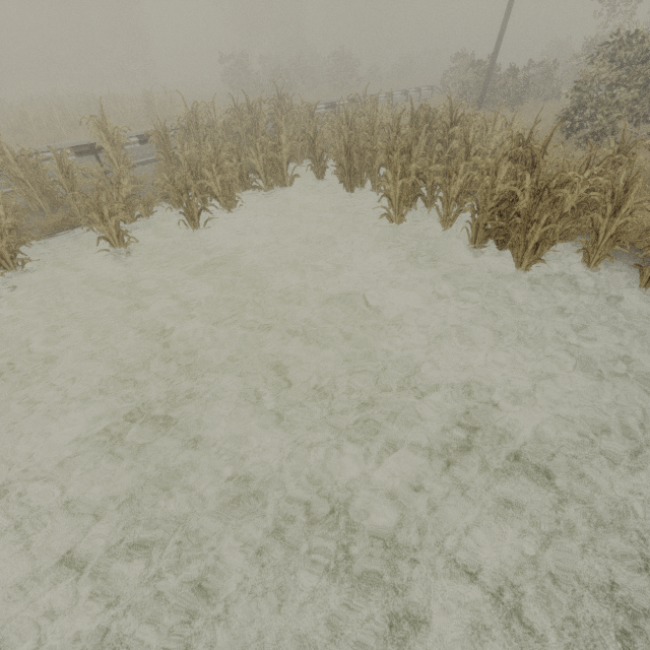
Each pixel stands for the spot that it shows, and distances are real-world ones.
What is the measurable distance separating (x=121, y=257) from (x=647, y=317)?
365 inches

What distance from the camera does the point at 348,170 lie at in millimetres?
8656

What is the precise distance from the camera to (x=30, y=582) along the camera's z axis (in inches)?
112

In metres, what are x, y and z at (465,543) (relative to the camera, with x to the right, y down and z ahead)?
(1.26, 1.96, 2.90)

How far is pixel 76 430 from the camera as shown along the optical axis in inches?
159

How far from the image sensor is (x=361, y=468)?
3512 mm

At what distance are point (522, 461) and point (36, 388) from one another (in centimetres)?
628

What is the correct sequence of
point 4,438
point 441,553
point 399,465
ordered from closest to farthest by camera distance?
point 441,553 < point 399,465 < point 4,438

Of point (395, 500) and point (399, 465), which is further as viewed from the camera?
point (399, 465)

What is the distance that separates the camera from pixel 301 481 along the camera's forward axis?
3430mm

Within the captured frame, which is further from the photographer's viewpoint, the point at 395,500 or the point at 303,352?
the point at 303,352

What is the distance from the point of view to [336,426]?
155 inches

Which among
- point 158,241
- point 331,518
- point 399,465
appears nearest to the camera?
point 331,518

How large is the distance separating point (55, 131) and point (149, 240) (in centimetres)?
1443

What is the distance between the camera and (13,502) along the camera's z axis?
3381mm

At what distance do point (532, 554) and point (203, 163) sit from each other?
9.50 m

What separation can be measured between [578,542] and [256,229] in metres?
8.29

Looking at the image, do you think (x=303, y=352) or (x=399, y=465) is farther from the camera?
(x=303, y=352)

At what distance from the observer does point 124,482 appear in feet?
11.5

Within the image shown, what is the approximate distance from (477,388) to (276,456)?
8.52ft

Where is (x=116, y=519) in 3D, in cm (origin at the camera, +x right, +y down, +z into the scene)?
(-206, 192, 321)

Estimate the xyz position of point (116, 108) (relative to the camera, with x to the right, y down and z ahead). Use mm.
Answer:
(-12703, -13198, 19781)
